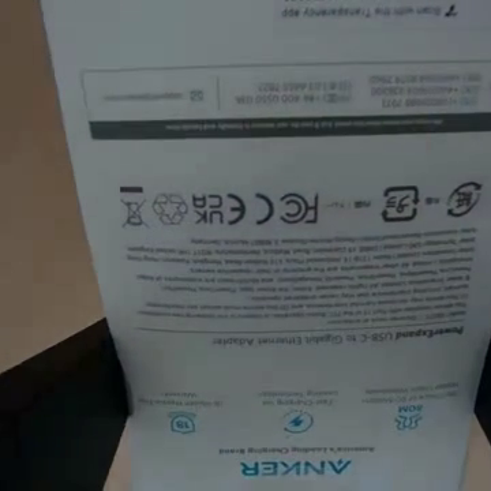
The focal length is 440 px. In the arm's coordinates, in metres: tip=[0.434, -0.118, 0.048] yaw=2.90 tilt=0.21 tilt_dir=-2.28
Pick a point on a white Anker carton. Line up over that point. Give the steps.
White Anker carton: pixel (307, 246)
Spot straight below the gripper: (295, 327)
Error right in the picture ~ -0.004 m
Error up in the picture ~ 0.026 m
Picture right, in the arm's axes = (cos(yaw), sin(yaw)) = (cos(2.90), sin(2.90)) = (-0.971, 0.239)
Picture up, in the arm's axes = (-sin(yaw), cos(yaw)) = (-0.239, -0.971)
Move = error right * picture right + error up * picture up = -0.004 * (-0.971, 0.239) + 0.026 * (-0.239, -0.971) = (-0.002, -0.026) m
Target = tip + move = (0.434, -0.118) + (-0.002, -0.026) = (0.432, -0.144) m
Length of the move = sqrt((-0.002)**2 + (-0.026)**2) = 0.026 m
Lined up before moving (within 0.02 m)? 0.026 >= 0.02, so no
